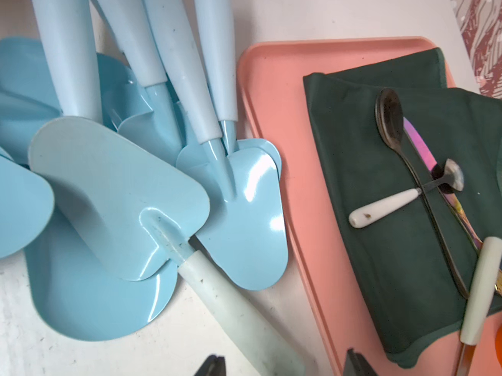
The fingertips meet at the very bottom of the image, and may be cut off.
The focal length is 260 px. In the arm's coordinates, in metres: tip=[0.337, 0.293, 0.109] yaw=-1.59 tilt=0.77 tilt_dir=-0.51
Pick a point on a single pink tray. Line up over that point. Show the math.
Single pink tray: pixel (272, 92)
Where the gripper would land: (237, 331)
Gap right in the image ≈ 0.028 m
Gap up in the image ≈ 0.175 m
Image right, in the arm's axes = (cos(yaw), sin(yaw)) = (cos(-1.59), sin(-1.59)) = (-0.019, -1.000)
Image up, in the arm's axes = (-sin(yaw), cos(yaw)) = (1.000, -0.019)
Move = gap right × image right + gap up × image up = 0.028 × (-0.019, -1.000) + 0.175 × (1.000, -0.019) = (0.174, -0.031) m
New position = tip + move = (0.337, 0.293) + (0.174, -0.031) = (0.511, 0.262) m
Length of the move = √(0.174² + (-0.031)²) = 0.177 m
Lined up to begin with (within 0.02 m)? 0.177 ≥ 0.02, so no
